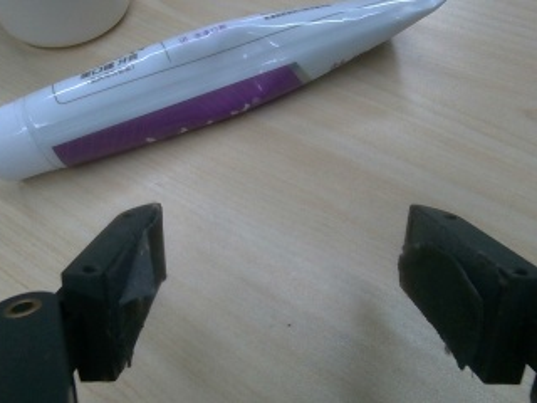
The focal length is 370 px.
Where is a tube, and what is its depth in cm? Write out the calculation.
Position in the image: (198, 78)
Opposite edges: (195, 31), (225, 118)
Size in the image = √((225 − 195)² + (118 − 31)²) = 92 px
Actual size ≈ 3.6 cm
Distance = focal length × actual size ÷ size in the image = 370 × 3.6 ÷ 92 = 14.5 cm
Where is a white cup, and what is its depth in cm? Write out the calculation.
Position in the image: (49, 22)
Opposite edges: (2, 23), (114, 23)
Size in the image = 114 − 2 = 112 px
Actual size ≈ 5.4 cm
Distance = focal length × actual size ÷ size in the image = 370 × 5.4 ÷ 112 = 17.8 cm
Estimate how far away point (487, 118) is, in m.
0.158
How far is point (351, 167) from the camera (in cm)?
14.8
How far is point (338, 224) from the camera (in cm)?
13.6
